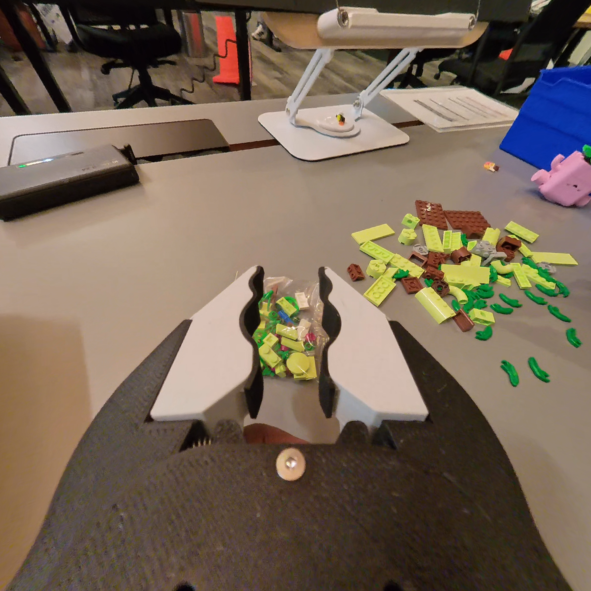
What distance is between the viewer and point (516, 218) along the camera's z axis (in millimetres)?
316

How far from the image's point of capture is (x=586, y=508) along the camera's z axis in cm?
14.6

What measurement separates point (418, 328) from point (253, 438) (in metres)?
0.15

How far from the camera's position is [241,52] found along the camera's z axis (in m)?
1.47

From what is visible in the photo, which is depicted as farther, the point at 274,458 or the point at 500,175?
the point at 500,175

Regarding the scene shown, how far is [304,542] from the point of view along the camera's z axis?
41 mm

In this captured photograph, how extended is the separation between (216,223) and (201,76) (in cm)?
315.1

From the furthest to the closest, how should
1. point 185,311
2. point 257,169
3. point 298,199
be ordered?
point 257,169 → point 298,199 → point 185,311

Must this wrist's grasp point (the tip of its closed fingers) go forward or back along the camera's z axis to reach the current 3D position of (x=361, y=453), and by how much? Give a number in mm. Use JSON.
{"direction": "back", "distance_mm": 101}

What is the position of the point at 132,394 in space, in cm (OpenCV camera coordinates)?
(-4.4, 2.7, 6.8)

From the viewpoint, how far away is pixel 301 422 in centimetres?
15.9

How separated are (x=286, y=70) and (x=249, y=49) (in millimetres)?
1645

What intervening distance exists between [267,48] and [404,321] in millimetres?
4584

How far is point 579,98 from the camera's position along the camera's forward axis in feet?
1.10

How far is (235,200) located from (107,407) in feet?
0.86

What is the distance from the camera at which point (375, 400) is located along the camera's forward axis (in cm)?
6.7

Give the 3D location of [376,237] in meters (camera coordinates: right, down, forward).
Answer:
(0.088, -0.063, 0.268)

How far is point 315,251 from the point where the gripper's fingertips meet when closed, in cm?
10.6

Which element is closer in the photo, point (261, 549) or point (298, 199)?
point (261, 549)

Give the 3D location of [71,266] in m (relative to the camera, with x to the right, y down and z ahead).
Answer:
(-0.192, -0.025, 0.213)

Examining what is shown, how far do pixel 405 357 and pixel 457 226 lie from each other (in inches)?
11.01

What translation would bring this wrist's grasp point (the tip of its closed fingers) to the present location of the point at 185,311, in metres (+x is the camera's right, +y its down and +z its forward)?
(-0.088, 0.027, 0.045)

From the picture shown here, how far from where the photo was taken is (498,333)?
0.697ft

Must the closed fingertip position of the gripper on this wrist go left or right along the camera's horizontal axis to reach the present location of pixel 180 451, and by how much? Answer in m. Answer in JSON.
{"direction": "left", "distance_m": 0.026}

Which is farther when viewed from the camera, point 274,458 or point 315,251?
point 315,251

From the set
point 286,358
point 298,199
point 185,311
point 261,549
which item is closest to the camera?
point 261,549

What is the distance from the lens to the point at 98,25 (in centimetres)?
152.4
